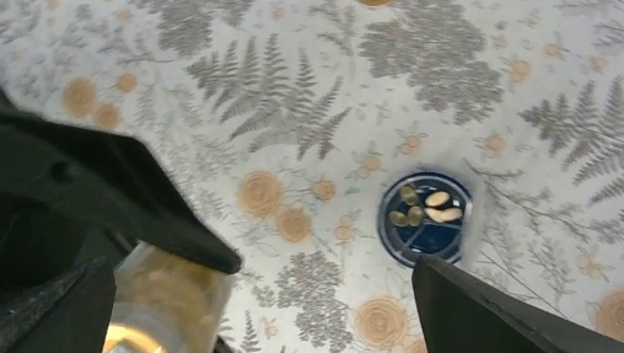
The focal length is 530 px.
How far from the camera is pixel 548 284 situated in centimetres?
40.0

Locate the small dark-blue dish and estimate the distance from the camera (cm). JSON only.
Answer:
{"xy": [423, 219], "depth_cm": 41.8}

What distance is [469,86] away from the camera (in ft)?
1.403

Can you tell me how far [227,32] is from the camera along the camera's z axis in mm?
482

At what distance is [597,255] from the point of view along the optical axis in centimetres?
39.5

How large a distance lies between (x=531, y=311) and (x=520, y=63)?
35.8 centimetres

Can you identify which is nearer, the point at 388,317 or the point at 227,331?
the point at 388,317

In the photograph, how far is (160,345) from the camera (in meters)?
0.157

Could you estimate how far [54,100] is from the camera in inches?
20.51

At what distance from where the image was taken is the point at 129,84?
502 mm

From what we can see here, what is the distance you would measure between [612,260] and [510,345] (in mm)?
350

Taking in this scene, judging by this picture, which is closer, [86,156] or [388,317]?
[86,156]

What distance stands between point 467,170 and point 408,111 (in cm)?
6.5

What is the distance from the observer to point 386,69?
0.445 m

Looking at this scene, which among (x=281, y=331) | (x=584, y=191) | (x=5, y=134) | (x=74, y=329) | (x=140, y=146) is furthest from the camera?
(x=281, y=331)

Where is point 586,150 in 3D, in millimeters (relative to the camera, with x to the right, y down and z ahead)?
(198, -18, 404)

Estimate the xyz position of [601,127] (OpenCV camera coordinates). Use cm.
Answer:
(20.8, -3.5, 40.3)

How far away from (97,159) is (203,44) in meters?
0.292
